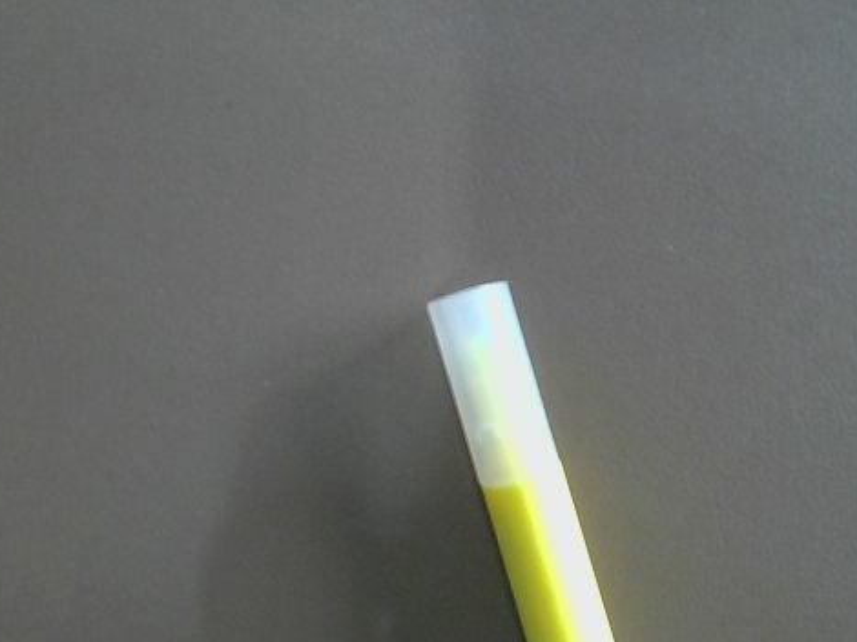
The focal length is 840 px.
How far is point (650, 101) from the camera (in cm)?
16.2
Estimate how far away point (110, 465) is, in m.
0.162
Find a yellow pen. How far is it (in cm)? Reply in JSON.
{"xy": [474, 320], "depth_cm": 15.1}
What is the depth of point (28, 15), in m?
0.160
